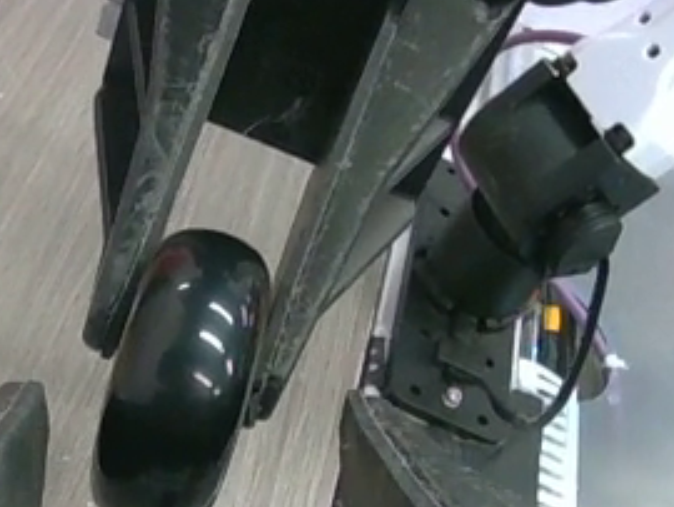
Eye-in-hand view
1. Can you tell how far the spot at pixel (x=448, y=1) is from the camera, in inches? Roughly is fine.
7 in
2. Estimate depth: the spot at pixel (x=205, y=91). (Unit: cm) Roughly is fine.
16 cm
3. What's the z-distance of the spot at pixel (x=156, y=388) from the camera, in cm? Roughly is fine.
13 cm
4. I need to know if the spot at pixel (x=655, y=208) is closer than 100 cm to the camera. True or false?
True
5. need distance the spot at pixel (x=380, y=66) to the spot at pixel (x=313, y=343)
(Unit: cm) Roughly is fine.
37 cm
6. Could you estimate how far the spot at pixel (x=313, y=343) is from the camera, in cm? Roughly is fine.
52 cm
